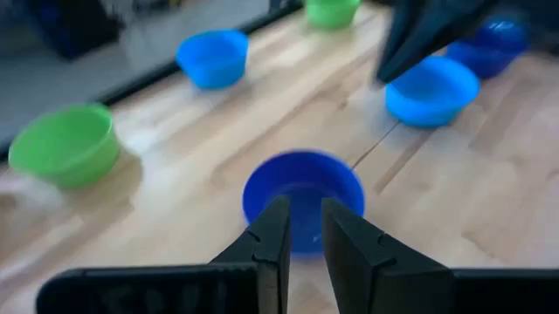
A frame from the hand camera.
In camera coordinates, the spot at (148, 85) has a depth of 19.1 inches.
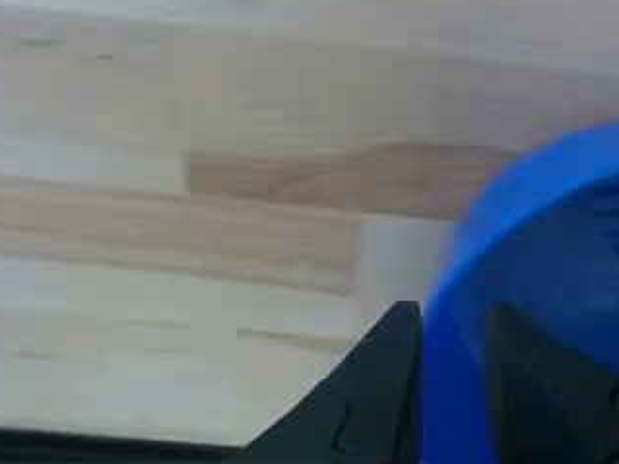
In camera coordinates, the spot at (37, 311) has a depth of 8.0 inches.
